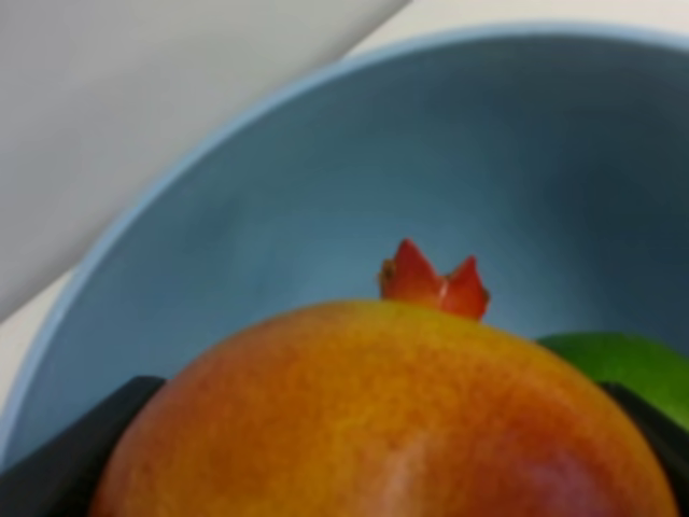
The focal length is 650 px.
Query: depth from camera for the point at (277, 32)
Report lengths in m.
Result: 0.26 m
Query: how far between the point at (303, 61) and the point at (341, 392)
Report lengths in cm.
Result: 22 cm
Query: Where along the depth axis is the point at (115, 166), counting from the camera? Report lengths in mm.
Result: 244 mm
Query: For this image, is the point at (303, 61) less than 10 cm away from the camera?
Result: No
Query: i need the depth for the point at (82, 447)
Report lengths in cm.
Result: 9 cm
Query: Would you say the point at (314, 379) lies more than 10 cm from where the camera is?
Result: No
